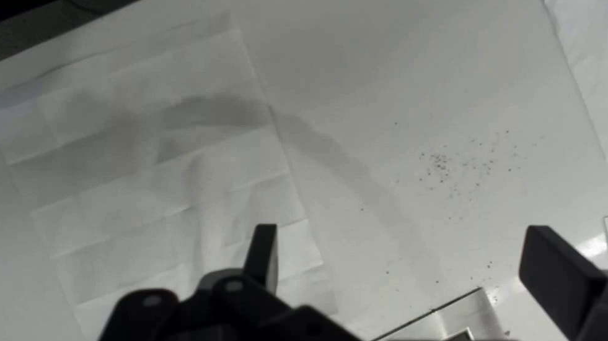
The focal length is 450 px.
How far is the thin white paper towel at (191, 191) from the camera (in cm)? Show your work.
Physical size ≈ 12.5 cm
Edges: (45, 245), (285, 158)
Apparent size = √((285 - 45)² + (245 - 158)²) = 255 px
Distance = focal length × physical size / apparent size = 450 × 12.5 / 255 = 22.1 cm
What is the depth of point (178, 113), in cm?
22.5
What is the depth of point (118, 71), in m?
0.221
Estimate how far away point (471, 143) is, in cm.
23.7
